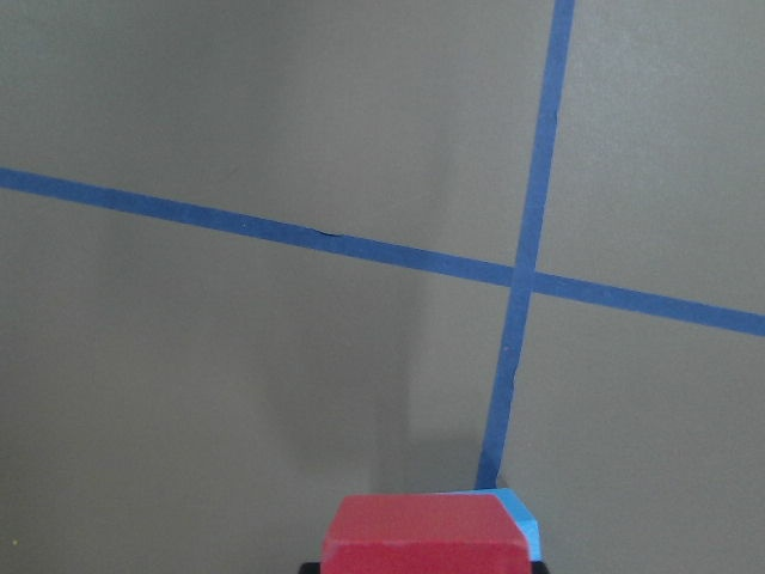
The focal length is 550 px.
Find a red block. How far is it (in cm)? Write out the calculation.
Pixel: (380, 532)
Opposite edges: (328, 533), (521, 533)
Size in the image = 521 − 328 = 193 px
Physical size ≈ 5.2 cm
Distance = focal length × physical size / size in the image = 550 × 5.2 / 193 = 14.8 cm
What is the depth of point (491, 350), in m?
0.259
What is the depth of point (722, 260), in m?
0.262
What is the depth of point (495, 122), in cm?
26.9
